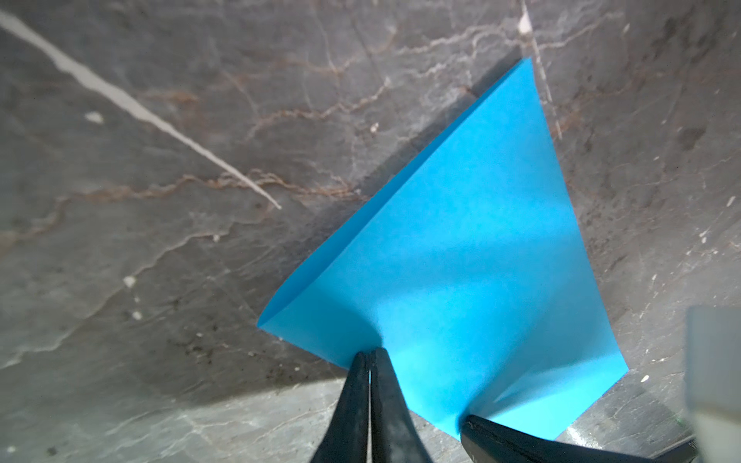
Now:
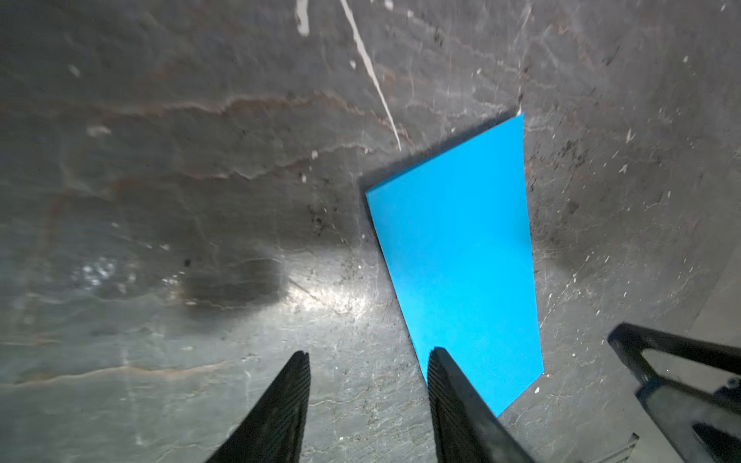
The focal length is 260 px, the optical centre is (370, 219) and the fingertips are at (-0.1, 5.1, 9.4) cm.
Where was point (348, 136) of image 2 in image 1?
[167, 232]
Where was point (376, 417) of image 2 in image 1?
out of view
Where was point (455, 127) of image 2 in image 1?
[378, 122]
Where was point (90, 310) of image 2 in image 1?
out of view
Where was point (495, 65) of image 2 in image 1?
out of view
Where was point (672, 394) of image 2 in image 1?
out of view
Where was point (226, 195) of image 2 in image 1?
[38, 378]
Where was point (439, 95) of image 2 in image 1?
[314, 79]
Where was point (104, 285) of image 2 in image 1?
out of view
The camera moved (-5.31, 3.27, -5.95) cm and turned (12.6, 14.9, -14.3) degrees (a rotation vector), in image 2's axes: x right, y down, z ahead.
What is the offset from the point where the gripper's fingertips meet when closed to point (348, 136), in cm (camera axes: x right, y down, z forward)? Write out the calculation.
In image 1: (167, 232)
Lens distortion: small
With the camera's turn undone = (167, 232) rotated by (-12.6, -14.9, 14.3) degrees = (18, 225)
Disparity in x = 18 - 348 = -330 px
Pixels from centre = 18 - 370 = -352 px
Depth = (focal length × move right - pixels from centre × move ahead) / disparity = (260 × (-5.31) - (-352) × (-5.95)) / (-330) = (-1380.6 - 2094.4) / (-330) = -3475 / (-330) = 10.5 cm
Right of the camera ≈ -0.9 cm
Down from the camera ≈ -3.2 cm
Offset = (right, down, depth) - fingertips = (-0.9, -3.2, 10.5) - (-0.1, 5.1, 9.4) = (-0.8, -8.3, 1.1) cm
If I closed now, would that point be between the fingertips? no
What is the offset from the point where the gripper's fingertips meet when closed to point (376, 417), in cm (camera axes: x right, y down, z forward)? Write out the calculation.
In image 1: out of view, so can't triangulate
Depth by eye ≈ 16.1 cm
Right of the camera ≈ 0.4 cm
Down from the camera ≈ 11.5 cm
Offset = (right, down, depth) - fingertips = (0.4, 11.5, 16.1) - (-0.1, 5.1, 9.4) = (0.5, 6.4, 6.7) cm
If I closed now, would that point be between the fingertips? no
